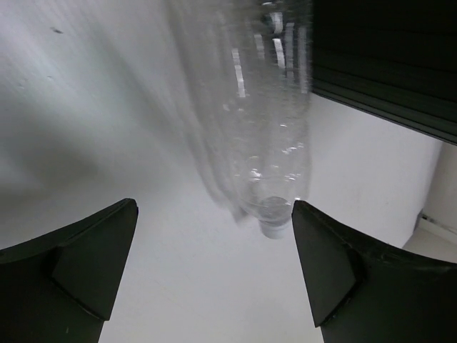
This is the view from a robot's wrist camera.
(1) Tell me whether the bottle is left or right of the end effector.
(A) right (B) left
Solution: A
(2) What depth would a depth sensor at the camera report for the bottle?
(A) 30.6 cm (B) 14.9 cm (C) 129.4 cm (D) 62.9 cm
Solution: B
